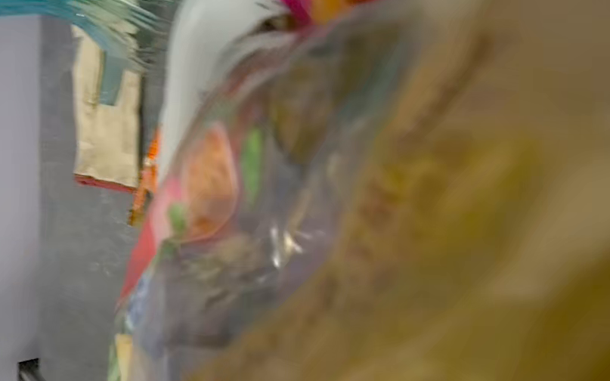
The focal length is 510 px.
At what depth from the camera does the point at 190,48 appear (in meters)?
0.263

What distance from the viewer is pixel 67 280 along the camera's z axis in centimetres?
61.1

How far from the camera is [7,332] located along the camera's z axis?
739 millimetres

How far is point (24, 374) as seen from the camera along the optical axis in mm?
743

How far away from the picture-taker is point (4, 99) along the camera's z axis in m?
0.687

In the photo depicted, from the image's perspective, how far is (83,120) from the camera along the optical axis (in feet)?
1.745

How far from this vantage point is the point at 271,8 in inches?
9.04

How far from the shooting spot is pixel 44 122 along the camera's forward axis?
0.639 metres
